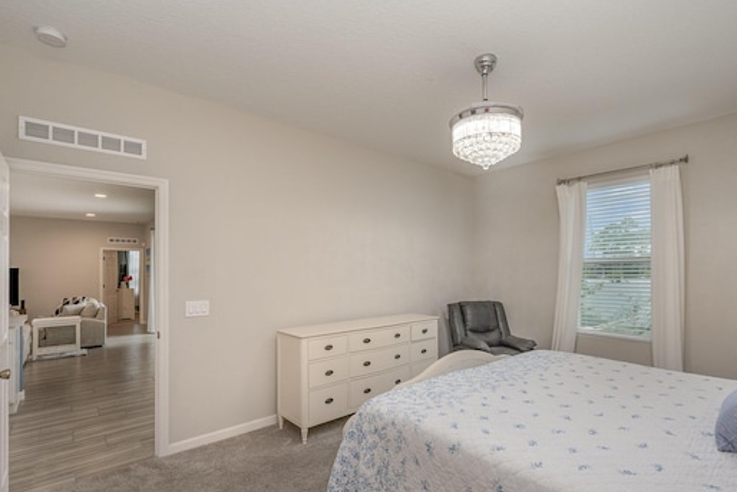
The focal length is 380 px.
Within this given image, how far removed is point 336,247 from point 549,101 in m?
2.30

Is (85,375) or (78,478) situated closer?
(78,478)

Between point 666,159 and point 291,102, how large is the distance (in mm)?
3426

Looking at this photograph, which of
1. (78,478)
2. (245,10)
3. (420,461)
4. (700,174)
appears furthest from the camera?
(700,174)

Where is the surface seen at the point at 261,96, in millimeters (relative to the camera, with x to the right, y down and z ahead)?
(-797, -1131, 3087)

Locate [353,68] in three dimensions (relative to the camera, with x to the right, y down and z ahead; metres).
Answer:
(-0.08, -1.16, 2.60)

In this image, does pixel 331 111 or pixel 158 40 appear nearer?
pixel 158 40

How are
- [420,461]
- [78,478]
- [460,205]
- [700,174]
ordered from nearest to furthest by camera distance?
[420,461] → [78,478] → [700,174] → [460,205]

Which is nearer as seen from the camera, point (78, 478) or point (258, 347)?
point (78, 478)

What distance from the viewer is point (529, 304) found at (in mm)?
4453

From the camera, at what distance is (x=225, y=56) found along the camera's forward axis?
255 centimetres

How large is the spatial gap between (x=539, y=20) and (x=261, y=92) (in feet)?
6.44

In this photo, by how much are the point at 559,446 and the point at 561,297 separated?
2.98 meters

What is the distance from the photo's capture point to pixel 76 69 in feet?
8.96

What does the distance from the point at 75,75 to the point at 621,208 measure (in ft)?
15.2

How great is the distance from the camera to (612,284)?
376cm

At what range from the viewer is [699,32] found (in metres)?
2.05

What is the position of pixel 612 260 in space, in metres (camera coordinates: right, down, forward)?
(2.55, 0.15, 3.77)

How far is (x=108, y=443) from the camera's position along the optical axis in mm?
3114

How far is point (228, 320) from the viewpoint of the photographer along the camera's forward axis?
10.6ft

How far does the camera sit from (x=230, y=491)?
7.80ft

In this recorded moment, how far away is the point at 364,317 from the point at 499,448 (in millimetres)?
2740

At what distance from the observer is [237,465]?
270cm
